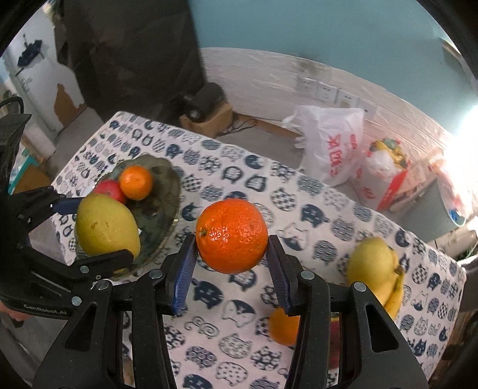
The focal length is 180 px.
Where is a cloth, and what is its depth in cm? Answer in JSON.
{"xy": [220, 343], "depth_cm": 18.7}
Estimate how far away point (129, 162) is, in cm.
34.0
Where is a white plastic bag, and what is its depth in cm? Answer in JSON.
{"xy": [332, 133], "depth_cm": 54.7}
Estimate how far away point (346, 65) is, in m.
0.438
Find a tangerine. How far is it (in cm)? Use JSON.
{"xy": [283, 326], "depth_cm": 15.6}
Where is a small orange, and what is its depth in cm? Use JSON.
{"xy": [231, 229], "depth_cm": 10.1}
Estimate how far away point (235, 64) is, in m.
0.713
